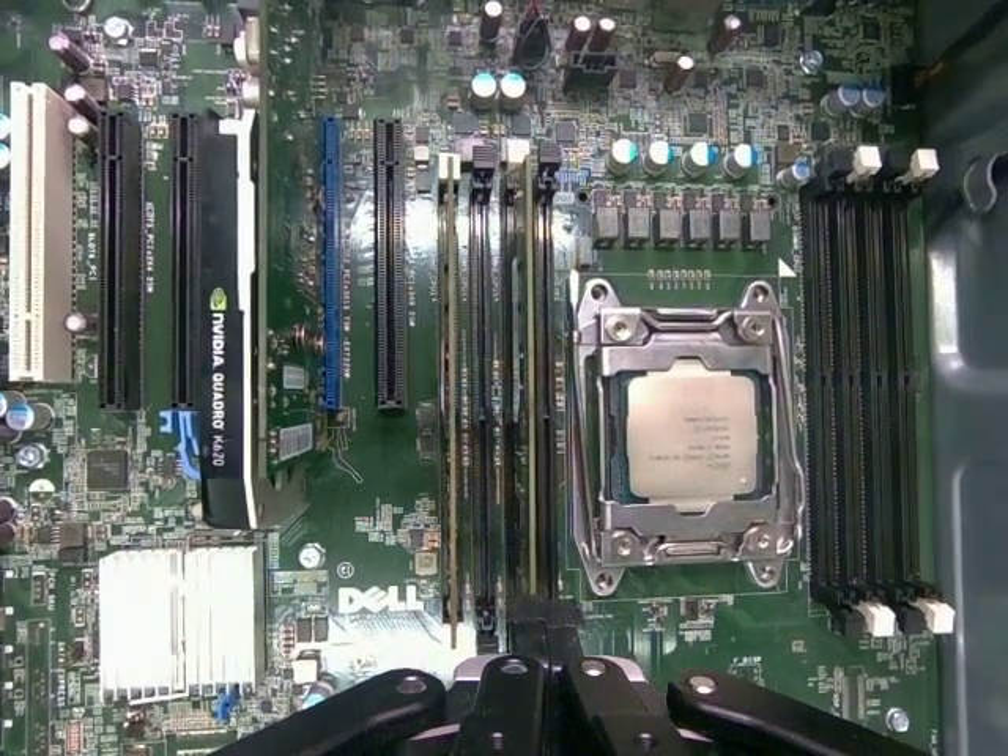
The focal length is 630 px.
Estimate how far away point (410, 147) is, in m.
0.202
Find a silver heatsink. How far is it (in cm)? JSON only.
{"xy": [174, 622], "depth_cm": 18.1}
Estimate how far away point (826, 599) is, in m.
0.204
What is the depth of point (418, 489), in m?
0.199
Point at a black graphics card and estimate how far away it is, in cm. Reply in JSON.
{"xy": [229, 347], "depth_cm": 12.7}
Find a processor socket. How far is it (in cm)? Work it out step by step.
Pixel: (692, 433)
Edge pixels: (569, 434), (796, 427)
Apparent size = sqrt((796 - 569)**2 + (434 - 427)**2) = 227 px
Actual size ~ 7.6 cm
Distance from the camera = focal length * actual size / apparent size = 630 * 7.6 / 227 = 21.1 cm
